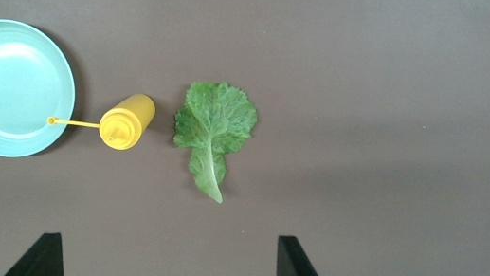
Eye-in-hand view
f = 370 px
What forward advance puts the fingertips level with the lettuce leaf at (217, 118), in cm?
about 36.8 centimetres
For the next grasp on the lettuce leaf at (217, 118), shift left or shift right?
right
